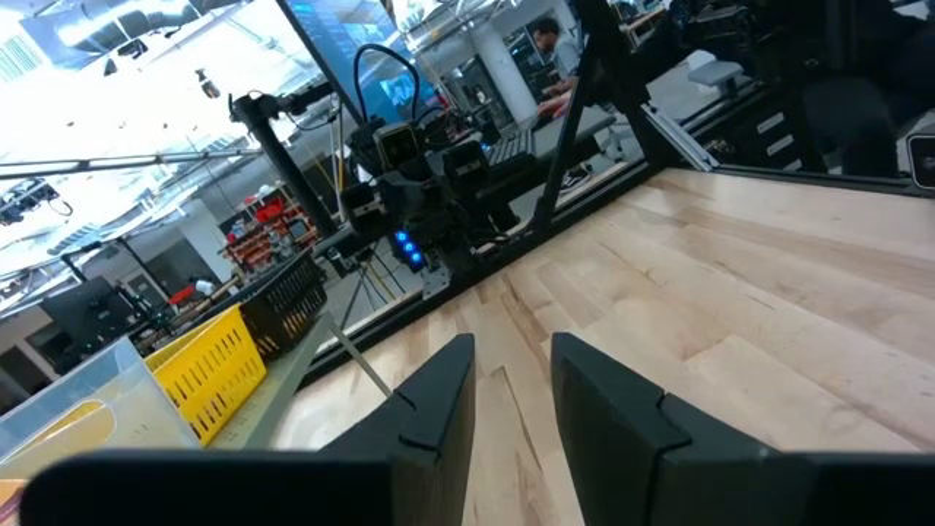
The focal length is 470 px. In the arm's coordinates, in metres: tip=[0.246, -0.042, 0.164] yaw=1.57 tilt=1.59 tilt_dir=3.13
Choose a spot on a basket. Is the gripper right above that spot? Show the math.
Basket: pixel (281, 311)
Spot straight below the gripper: below the image
Error right in the image ≈ -0.202 m
Error up in the image ≈ 0.265 m
Image right, in the arm's axes = (cos(yaw), sin(yaw)) = (cos(1.57), sin(1.57)) = (0.001, 1.000)
Image up, in the arm's axes = (-sin(yaw), cos(yaw)) = (-1.000, 0.001)
Move = error right × image right + error up × image up = -0.202 × (0.001, 1.000) + 0.265 × (-1.000, 0.001) = (-0.265, -0.202) m
New position = tip + move = (0.246, -0.042) + (-0.265, -0.202) = (-0.019, -0.244) m
Distance to move = √((-0.265)² + (-0.202)²) = 0.333 m
Lined up (within 0.02 m)? 0.333 ≥ 0.02, so no
